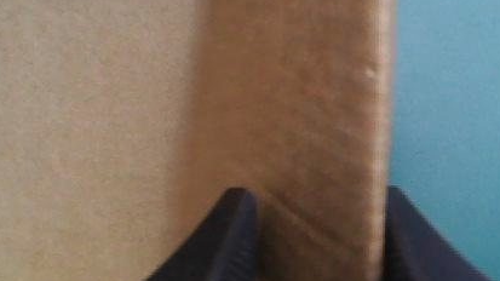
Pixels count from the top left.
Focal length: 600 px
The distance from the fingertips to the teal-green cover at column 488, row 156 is 135 mm.
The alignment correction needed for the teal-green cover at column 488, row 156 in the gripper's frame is 72 mm to the right and 41 mm down.
